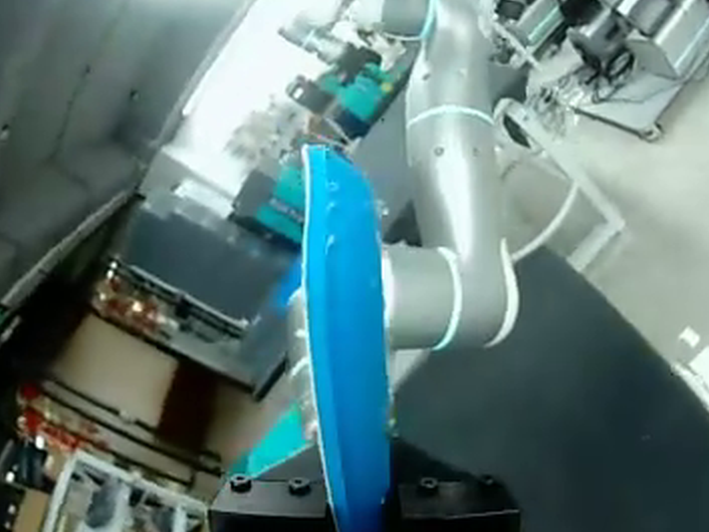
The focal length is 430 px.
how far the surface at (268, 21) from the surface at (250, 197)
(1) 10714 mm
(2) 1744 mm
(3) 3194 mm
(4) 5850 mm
3
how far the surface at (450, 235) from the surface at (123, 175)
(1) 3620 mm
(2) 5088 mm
2
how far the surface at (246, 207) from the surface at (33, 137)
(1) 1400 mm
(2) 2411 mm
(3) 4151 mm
2
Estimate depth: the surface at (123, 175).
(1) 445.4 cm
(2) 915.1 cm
1
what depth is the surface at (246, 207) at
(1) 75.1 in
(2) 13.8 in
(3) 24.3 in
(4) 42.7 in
1
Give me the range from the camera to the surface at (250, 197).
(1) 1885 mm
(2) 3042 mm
1
